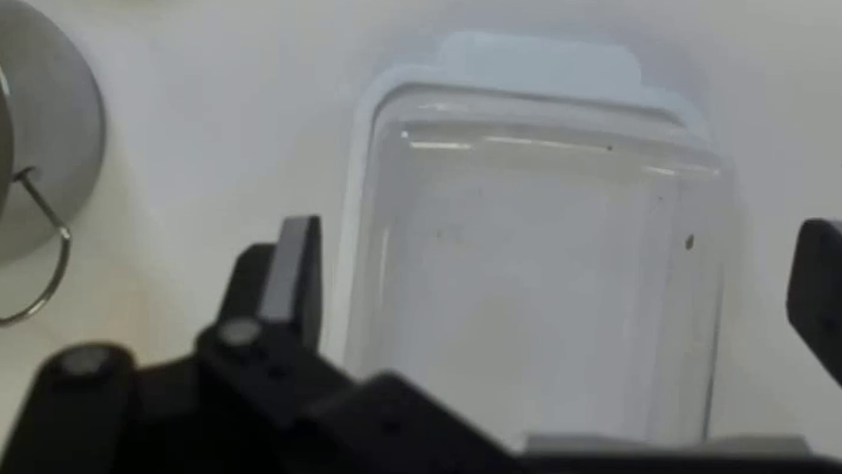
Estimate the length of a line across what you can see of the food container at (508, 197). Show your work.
True size ~ 12.4 cm
Edge pixels: (342, 217), (731, 267)
Apparent size = sqrt((731 - 342)**2 + (267 - 217)**2) = 392 px
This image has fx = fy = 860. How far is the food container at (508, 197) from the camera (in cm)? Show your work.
Depth = focal length * true size / apparent size = 860 * 12.4 / 392 = 27.2 cm
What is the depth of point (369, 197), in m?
0.279
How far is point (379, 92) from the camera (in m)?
0.278
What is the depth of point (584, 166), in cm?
27.3
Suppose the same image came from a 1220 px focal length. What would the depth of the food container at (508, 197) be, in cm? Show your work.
Depth = focal length * true size / apparent size = 1220 * 12.4 / 392 = 38.6 cm
